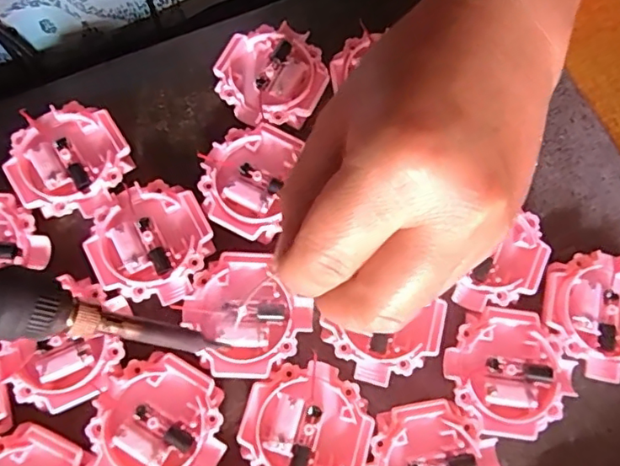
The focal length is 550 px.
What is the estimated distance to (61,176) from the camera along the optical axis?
0.814 ft

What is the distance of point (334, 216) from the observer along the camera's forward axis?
16.5cm

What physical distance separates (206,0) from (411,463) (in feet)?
0.93

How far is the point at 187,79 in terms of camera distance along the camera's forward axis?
0.918 ft

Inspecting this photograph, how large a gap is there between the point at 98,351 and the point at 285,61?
0.513 ft

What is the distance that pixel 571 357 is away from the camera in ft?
0.81

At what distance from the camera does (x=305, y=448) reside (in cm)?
23.2

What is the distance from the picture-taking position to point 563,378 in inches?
9.63

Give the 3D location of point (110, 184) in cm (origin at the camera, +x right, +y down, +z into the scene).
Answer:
(-9.1, -2.3, 25.2)

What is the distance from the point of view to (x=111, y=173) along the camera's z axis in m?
0.25

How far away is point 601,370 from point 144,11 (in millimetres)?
299

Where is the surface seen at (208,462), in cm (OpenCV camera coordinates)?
(-4.2, 9.3, 23.2)

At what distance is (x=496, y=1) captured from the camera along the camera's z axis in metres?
0.18

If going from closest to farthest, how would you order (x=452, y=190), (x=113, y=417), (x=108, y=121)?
(x=452, y=190) → (x=113, y=417) → (x=108, y=121)

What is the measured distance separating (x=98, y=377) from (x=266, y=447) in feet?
0.24

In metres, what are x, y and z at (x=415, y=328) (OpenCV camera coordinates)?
(0.046, 0.041, 0.242)

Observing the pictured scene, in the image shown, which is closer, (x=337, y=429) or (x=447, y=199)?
(x=447, y=199)

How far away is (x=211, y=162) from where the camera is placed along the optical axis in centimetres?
25.5

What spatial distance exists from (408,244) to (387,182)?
0.072 feet

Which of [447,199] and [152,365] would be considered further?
[152,365]

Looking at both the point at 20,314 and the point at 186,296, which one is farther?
the point at 186,296

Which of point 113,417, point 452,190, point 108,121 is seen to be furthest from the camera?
point 108,121

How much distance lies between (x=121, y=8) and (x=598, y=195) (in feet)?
0.89
